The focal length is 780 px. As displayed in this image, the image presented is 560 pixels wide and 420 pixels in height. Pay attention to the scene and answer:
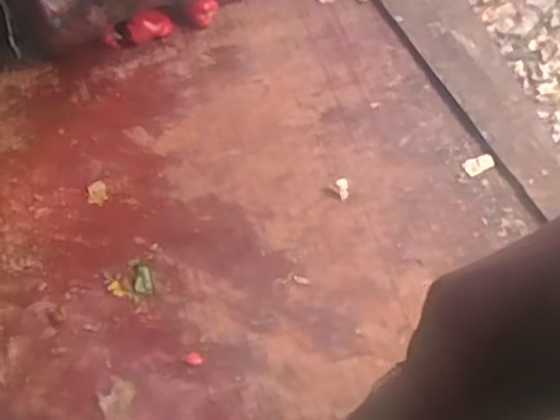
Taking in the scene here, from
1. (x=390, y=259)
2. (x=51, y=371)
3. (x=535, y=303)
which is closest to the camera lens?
(x=535, y=303)

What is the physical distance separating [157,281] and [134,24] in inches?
15.81

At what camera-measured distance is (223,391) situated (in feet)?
3.49

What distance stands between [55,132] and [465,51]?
2.146ft

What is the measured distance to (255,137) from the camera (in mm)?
1234

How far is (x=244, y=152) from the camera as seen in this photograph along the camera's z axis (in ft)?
4.00

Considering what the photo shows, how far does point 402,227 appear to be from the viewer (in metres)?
1.18

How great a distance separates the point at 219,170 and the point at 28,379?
41.1cm

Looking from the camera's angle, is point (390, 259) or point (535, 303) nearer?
point (535, 303)

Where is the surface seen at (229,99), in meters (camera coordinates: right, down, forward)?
(-0.083, -0.180, 1.254)

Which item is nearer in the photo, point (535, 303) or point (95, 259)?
point (535, 303)

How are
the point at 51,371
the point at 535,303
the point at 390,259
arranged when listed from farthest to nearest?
the point at 390,259 > the point at 51,371 > the point at 535,303

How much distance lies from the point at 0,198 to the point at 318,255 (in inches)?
18.32

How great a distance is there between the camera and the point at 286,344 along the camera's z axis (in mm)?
1106

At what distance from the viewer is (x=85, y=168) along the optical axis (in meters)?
1.15

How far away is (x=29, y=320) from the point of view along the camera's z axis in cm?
104.2

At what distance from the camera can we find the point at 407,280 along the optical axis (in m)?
1.15

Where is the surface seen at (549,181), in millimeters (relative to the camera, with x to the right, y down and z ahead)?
(402, -45, 1180)

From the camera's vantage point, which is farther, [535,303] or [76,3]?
[76,3]

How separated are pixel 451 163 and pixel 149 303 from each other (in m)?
0.50

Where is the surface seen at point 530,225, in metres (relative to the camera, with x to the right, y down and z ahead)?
(0.369, 0.020, 1.173)

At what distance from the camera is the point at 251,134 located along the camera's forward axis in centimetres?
123.5

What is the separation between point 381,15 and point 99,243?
58.9cm
